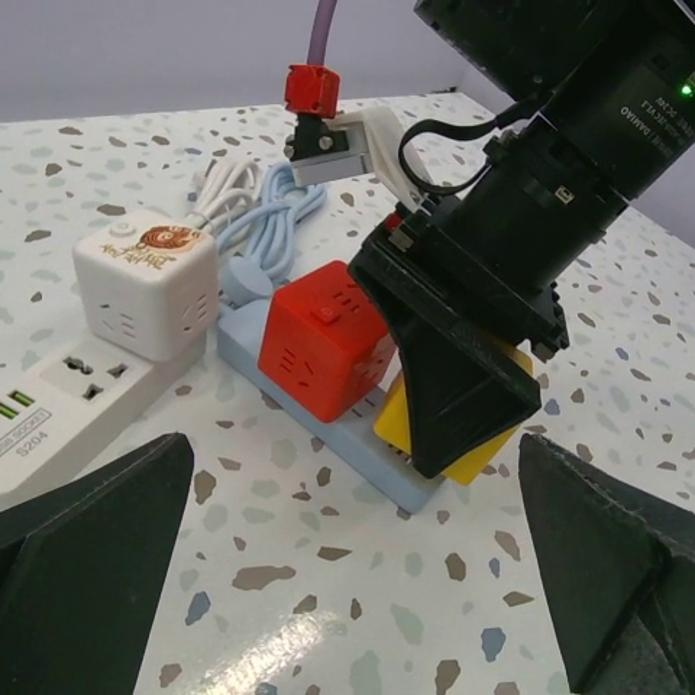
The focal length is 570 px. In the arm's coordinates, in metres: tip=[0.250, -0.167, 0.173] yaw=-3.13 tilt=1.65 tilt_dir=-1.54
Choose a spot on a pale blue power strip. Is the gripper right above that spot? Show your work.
Pale blue power strip: pixel (351, 437)
Where the gripper would land: (275, 658)
Error right in the image ≈ 0.027 m
Error up in the image ≈ 0.114 m
Image right, in the arm's axes = (cos(yaw), sin(yaw)) = (cos(-3.13), sin(-3.13)) = (-1.000, -0.012)
Image up, in the arm's axes = (-sin(yaw), cos(yaw)) = (0.012, -1.000)
Move = error right × image right + error up × image up = 0.027 × (-1.000, -0.012) + 0.114 × (0.012, -1.000) = (-0.026, -0.114) m
Goal = tip + move = (0.250, -0.167) + (-0.026, -0.114) = (0.224, -0.281) m
Length of the move = √((-0.026)² + (-0.114)²) = 0.117 m
Lined up (within 0.02 m)? 0.117 ≥ 0.02, so no
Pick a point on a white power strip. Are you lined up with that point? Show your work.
White power strip: pixel (19, 445)
Where the gripper would land: (275, 658)
Error right in the image ≈ -0.134 m
Error up in the image ≈ 0.074 m
Image right, in the arm's axes = (cos(yaw), sin(yaw)) = (cos(-3.13), sin(-3.13)) = (-1.000, -0.012)
Image up, in the arm's axes = (-sin(yaw), cos(yaw)) = (0.012, -1.000)
Move = error right × image right + error up × image up = -0.134 × (-1.000, -0.012) + 0.074 × (0.012, -1.000) = (0.135, -0.072) m
Goal = tip + move = (0.250, -0.167) + (0.135, -0.072) = (0.385, -0.239) m
Length of the move = √(0.135² + (-0.072)²) = 0.153 m
Lined up (within 0.02 m)? 0.153 ≥ 0.02, so no
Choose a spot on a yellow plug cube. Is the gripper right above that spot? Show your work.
Yellow plug cube: pixel (393, 426)
Where the gripper would land: (275, 658)
Error right in the image ≈ 0.040 m
Error up in the image ≈ 0.091 m
Image right, in the arm's axes = (cos(yaw), sin(yaw)) = (cos(-3.13), sin(-3.13)) = (-1.000, -0.012)
Image up, in the arm's axes = (-sin(yaw), cos(yaw)) = (0.012, -1.000)
Move = error right × image right + error up × image up = 0.040 × (-1.000, -0.012) + 0.091 × (0.012, -1.000) = (-0.039, -0.091) m
Goal = tip + move = (0.250, -0.167) + (-0.039, -0.091) = (0.211, -0.258) m
Length of the move = √((-0.039)² + (-0.091)²) = 0.099 m
Lined up (within 0.02 m)? 0.099 ≥ 0.02, so no
